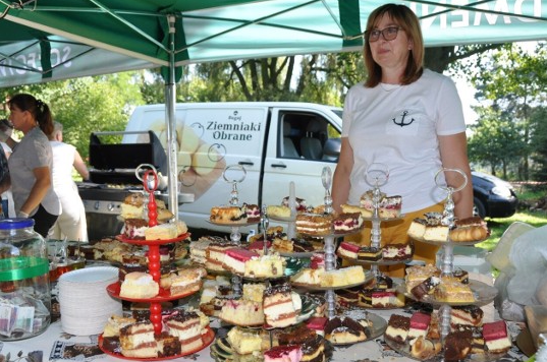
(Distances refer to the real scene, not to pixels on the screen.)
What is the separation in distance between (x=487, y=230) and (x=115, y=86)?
24821 mm

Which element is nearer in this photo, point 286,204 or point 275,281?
point 275,281

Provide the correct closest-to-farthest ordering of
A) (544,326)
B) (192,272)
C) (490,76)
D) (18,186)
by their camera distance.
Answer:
(544,326) → (192,272) → (18,186) → (490,76)

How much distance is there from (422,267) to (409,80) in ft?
3.74

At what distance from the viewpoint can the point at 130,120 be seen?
9186 millimetres

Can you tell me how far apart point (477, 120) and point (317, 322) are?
56.3ft

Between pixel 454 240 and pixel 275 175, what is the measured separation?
5743mm

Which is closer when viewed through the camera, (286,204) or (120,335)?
(120,335)

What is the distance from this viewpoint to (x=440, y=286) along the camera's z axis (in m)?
1.64

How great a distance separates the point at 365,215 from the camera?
2239 millimetres

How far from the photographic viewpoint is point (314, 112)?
7.38 meters

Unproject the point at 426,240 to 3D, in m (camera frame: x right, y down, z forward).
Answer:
(0.54, 0.21, 1.77)

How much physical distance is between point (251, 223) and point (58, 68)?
5141 mm

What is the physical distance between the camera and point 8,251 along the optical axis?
2035 millimetres

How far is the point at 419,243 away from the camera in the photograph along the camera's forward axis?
265 centimetres

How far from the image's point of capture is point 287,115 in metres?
7.88

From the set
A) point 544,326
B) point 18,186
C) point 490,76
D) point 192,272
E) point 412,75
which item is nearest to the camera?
point 544,326

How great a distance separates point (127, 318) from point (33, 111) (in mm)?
3086

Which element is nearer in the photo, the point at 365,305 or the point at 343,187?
the point at 365,305

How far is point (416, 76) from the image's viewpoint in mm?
2587

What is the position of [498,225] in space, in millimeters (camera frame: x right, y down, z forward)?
(4691, 923, 10549)

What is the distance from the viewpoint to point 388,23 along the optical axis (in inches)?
98.8

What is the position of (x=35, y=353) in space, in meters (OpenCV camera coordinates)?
(-0.80, 0.58, 1.70)
